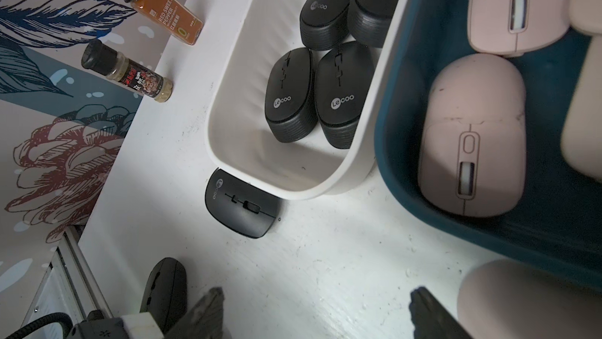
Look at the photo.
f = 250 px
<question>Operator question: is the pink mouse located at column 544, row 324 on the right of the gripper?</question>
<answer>Yes</answer>
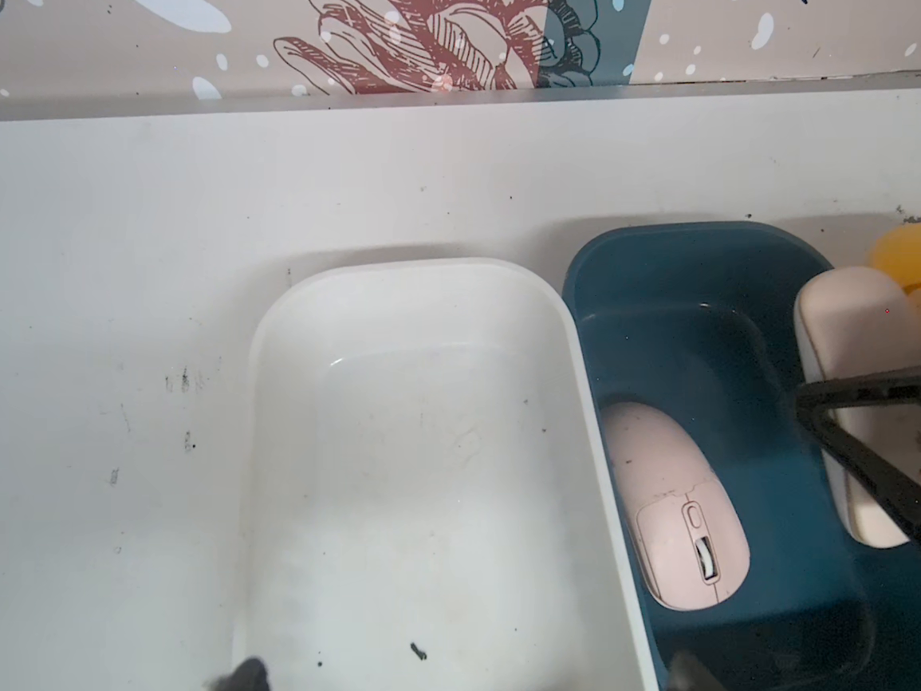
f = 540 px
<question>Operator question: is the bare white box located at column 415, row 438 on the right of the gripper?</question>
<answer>No</answer>
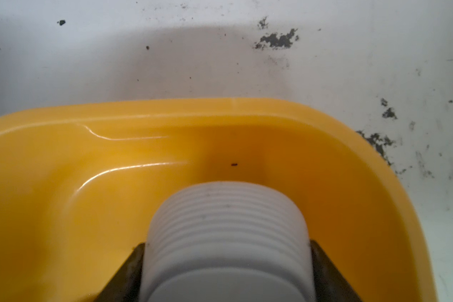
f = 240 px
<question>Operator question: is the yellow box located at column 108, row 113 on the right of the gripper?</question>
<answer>No</answer>
